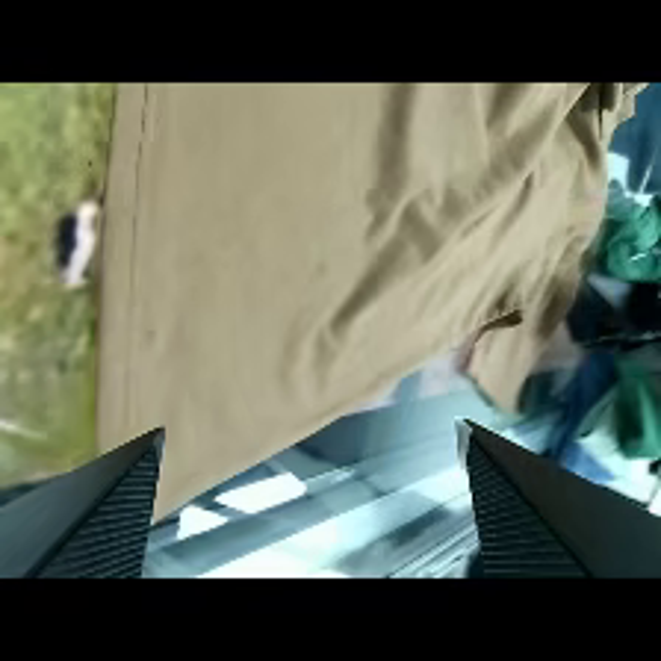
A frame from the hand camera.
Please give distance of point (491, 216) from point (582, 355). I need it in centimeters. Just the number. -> 47.4
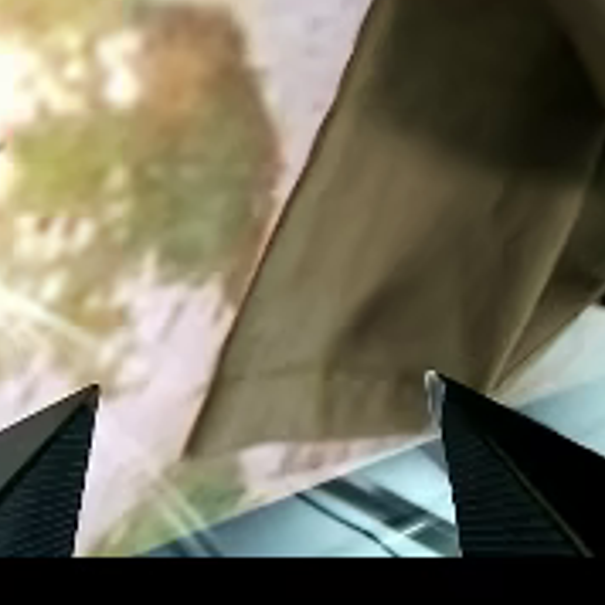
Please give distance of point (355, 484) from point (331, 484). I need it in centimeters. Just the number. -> 1.5
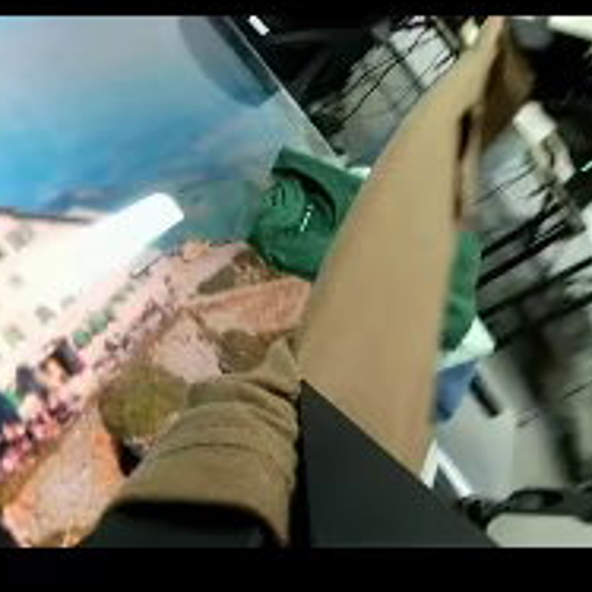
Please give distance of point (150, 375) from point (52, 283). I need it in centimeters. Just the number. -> 11.4
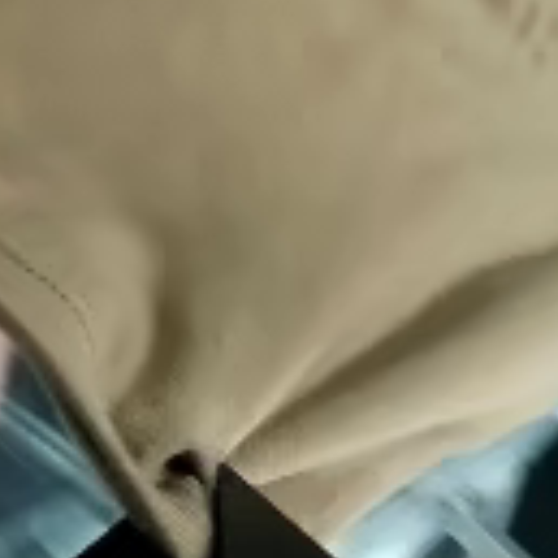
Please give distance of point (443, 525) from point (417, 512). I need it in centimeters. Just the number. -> 2.4
